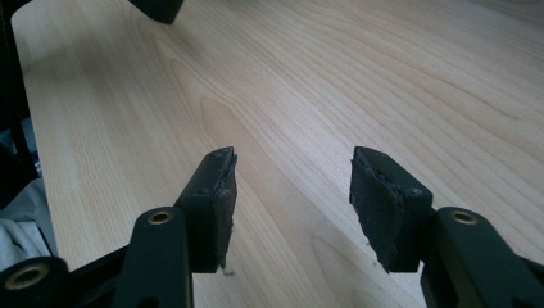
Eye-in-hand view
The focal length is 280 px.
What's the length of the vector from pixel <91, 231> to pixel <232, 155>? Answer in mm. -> 130 mm
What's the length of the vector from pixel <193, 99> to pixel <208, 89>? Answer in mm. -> 14 mm
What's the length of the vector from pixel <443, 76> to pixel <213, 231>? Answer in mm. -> 175 mm
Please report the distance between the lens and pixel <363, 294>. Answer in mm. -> 125 mm
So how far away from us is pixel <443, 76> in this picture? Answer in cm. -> 17.5 cm
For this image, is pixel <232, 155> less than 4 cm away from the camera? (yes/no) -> No
